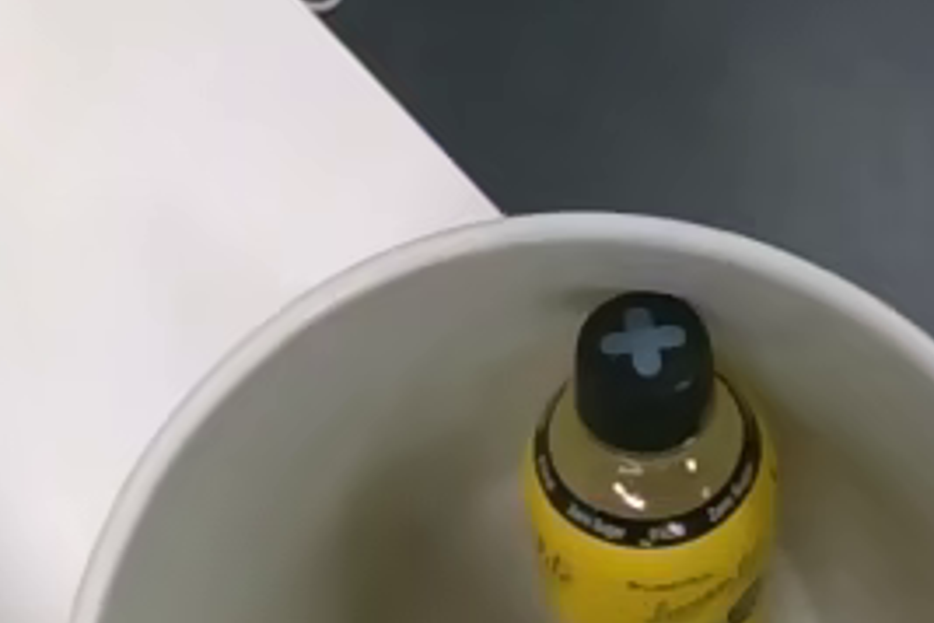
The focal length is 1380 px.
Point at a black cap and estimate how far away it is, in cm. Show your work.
Pixel: (641, 376)
Endpoints: (643, 292), (643, 453)
Apparent size = 453 - 292 = 161 px
Physical size ~ 3.6 cm
Distance from the camera = focal length * physical size / apparent size = 1380 * 3.6 / 161 = 30.9 cm
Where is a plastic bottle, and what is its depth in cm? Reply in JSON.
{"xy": [648, 498], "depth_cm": 30.9}
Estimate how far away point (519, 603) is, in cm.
48.9
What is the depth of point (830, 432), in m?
0.342
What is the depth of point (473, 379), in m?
0.366
